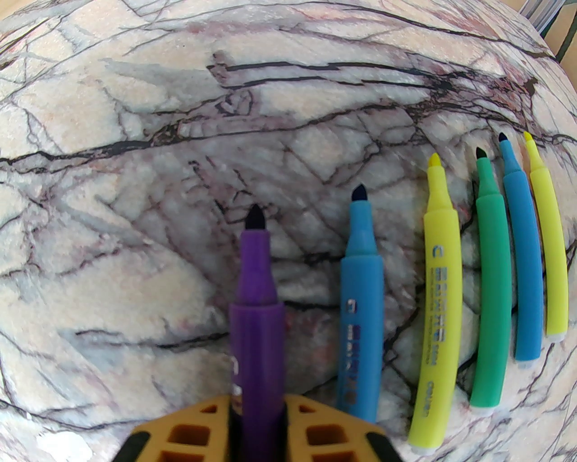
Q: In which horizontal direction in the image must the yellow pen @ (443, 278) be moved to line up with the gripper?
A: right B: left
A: B: left
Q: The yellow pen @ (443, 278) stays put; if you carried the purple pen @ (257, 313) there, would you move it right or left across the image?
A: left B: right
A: B: right
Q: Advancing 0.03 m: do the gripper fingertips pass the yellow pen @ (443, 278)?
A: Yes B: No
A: A: Yes
